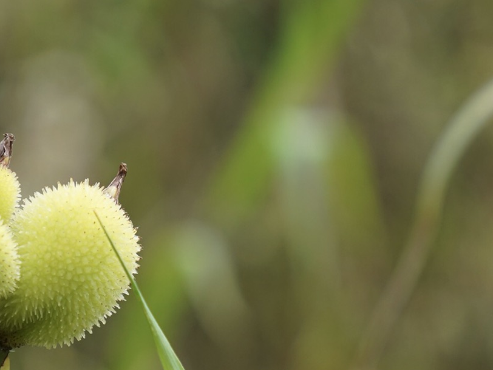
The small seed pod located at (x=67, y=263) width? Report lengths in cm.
2.0

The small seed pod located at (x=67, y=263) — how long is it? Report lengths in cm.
3.1

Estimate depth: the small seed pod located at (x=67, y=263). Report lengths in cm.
22.5

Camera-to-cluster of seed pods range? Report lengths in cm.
23.1

